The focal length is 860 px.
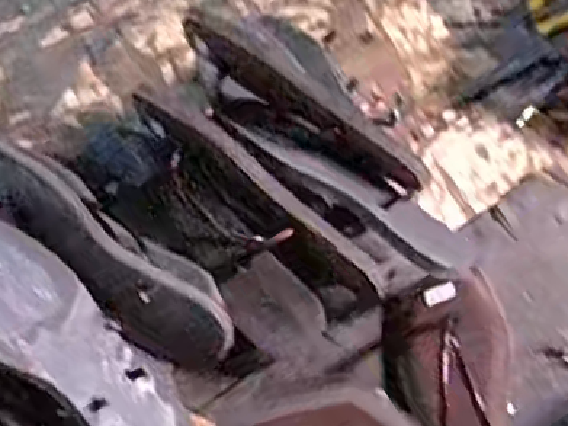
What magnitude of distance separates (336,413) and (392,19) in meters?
0.706

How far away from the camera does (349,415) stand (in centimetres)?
24.1

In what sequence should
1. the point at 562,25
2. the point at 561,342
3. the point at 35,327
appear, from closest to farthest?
the point at 35,327
the point at 561,342
the point at 562,25

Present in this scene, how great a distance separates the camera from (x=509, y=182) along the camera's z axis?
0.760 metres

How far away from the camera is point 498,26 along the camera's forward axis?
0.865 meters

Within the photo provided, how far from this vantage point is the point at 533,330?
0.670 metres

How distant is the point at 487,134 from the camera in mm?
797

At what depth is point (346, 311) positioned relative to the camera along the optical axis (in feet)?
2.224

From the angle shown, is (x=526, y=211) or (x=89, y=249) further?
(x=526, y=211)

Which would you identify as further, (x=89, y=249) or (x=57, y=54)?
(x=57, y=54)

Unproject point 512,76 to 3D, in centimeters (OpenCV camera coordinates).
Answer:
(21.9, -13.0, 83.0)

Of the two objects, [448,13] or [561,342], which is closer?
[561,342]

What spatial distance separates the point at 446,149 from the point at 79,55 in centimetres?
40.4

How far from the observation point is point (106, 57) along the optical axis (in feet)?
3.024

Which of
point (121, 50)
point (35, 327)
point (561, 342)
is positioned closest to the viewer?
point (35, 327)

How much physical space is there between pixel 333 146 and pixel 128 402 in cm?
25.0

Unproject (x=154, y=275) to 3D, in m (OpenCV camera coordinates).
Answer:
(-0.090, 0.044, 0.599)

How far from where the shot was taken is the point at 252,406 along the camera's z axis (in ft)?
2.254

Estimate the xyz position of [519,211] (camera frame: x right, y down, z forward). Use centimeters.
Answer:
(20.0, -0.1, 72.9)

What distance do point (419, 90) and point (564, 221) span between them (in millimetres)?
204

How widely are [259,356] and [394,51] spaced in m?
0.360

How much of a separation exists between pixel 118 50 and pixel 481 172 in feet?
1.342

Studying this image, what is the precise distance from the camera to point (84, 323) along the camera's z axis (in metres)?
0.592
